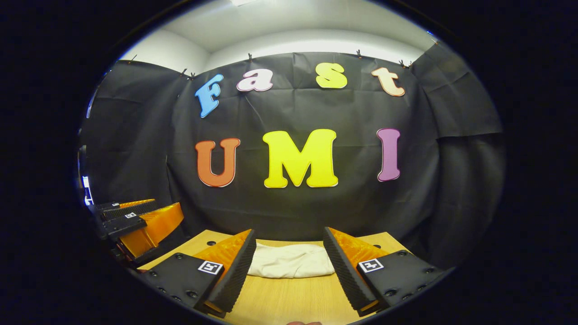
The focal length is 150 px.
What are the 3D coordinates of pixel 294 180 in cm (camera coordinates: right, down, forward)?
(1.9, 7.5, 69.0)

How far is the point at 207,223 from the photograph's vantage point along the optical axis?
29.08 inches

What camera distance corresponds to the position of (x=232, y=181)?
72.3 centimetres

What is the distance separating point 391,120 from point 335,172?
0.492m

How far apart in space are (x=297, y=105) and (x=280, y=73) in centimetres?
31.0

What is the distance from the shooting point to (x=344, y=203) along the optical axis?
0.661m

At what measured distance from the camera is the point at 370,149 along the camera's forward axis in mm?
652

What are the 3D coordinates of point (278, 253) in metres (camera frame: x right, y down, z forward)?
(-0.052, 0.454, 0.548)

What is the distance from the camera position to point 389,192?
2.081 ft

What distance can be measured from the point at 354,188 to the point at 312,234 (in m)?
0.348

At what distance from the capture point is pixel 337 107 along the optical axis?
27.19 inches

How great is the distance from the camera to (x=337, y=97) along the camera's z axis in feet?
2.280

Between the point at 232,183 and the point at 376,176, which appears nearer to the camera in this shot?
the point at 376,176

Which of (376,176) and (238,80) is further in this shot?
(238,80)

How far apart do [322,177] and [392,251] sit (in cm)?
58.0

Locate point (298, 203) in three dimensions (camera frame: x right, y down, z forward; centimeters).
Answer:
(4.2, 20.4, 68.6)

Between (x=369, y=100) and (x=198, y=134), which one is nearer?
(x=369, y=100)

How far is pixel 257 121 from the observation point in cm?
72.4

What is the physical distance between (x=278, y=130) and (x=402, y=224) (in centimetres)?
97.0

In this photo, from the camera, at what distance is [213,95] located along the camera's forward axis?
2.465 feet

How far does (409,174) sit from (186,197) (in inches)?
54.29
